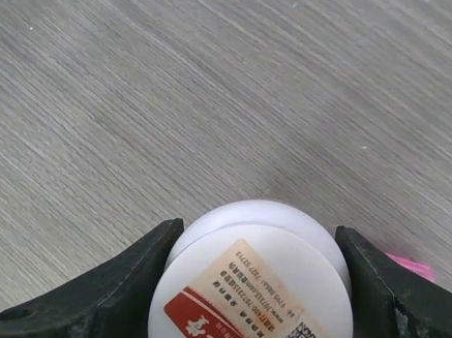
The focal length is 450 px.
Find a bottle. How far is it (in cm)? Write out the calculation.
Position in the image: (248, 323)
Edge pixels: (149, 315), (351, 315)
Span in the image = 351 − 149 = 202 px
Physical span ≈ 3.9 cm
Depth = focal length × physical span / span in the image = 450 × 3.9 / 202 = 8.7 cm
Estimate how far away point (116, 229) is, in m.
0.273
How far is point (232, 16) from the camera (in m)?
0.274
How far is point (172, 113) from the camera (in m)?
0.274
